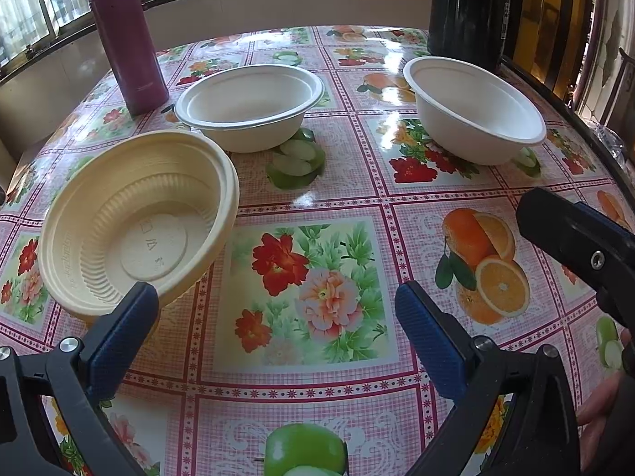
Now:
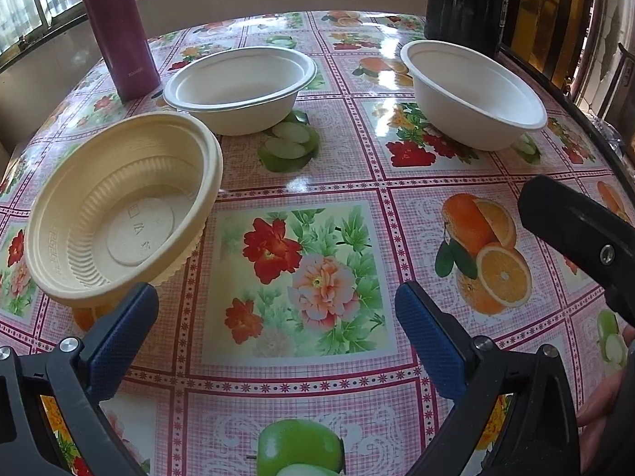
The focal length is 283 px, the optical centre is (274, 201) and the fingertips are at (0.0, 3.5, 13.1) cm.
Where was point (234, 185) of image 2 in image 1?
[244, 201]
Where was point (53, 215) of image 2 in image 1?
[66, 228]
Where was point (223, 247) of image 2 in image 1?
[233, 261]
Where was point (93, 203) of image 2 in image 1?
[105, 216]
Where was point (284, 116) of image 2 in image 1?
[292, 134]
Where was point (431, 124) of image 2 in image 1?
[433, 141]
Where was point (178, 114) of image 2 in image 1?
[190, 133]
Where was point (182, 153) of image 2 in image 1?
[193, 171]
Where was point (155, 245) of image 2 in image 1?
[169, 262]
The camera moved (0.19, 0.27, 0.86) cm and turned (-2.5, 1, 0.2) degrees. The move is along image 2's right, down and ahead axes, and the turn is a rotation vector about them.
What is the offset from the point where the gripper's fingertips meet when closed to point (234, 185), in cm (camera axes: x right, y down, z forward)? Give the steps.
Match in image 1: (244, 201)
Lens distortion: small
With the camera's turn undone = (244, 201) rotated by (2.5, -1, -0.2) degrees = (239, 189)
Parallax in x = 239 - 234 = 5 px, too small to triangulate
Depth by eye ≈ 19.7 cm
Right of the camera = (x - centre x) · depth / focal length = (234 - 274) · 19.7 / 283 = -2.8 cm
Down from the camera = (y - centre y) · depth / focal length = (185 - 201) · 19.7 / 283 = -1.1 cm
Offset = (right, down, depth) - fingertips = (-2.8, -1.1, 19.7) - (0.0, 3.5, 13.1) = (-2.8, -4.6, 6.6) cm
Would closing now pinch that exact spot? no
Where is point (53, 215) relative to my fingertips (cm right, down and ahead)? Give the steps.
Match in image 1: (66, 228)
Lens distortion: too large to triangulate
Depth by eye ≈ 15.4 cm
Right of the camera ≈ -15.7 cm
Down from the camera ≈ 1.0 cm
Offset = (right, down, depth) - fingertips = (-15.7, 1.0, 15.4) - (0.0, 3.5, 13.1) = (-15.7, -2.5, 2.3) cm
Would closing now pinch that exact spot? no
